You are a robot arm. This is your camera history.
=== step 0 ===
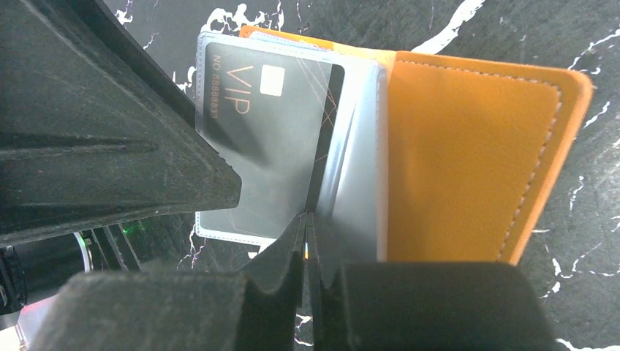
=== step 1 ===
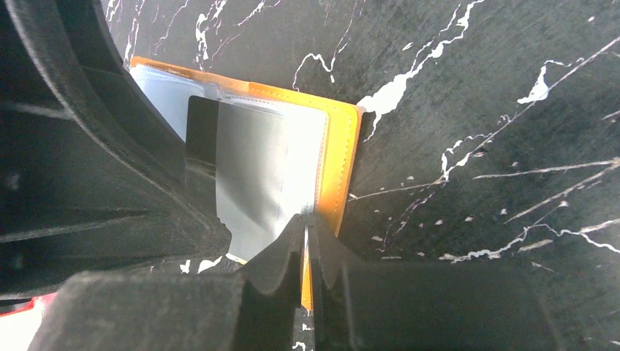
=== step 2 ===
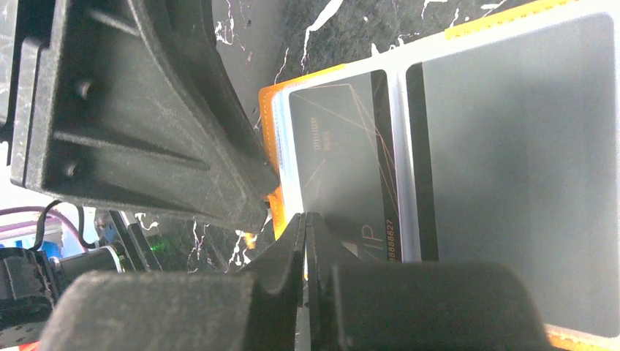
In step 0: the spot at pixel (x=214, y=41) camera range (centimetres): 11.8
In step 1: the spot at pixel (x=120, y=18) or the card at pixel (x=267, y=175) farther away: spot at pixel (x=120, y=18)
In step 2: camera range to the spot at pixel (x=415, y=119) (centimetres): 11.4
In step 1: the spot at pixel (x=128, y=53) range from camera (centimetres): 29.6
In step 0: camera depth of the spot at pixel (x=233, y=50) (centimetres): 11.9
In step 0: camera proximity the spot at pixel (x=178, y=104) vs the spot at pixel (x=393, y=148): spot at pixel (x=393, y=148)
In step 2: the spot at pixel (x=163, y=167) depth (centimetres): 12.0
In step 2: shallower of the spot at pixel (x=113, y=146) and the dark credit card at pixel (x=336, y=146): spot at pixel (x=113, y=146)
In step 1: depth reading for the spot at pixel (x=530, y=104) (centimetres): 9.6
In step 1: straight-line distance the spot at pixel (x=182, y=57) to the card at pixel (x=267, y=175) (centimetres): 13.4
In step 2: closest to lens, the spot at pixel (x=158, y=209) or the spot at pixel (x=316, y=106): spot at pixel (x=158, y=209)
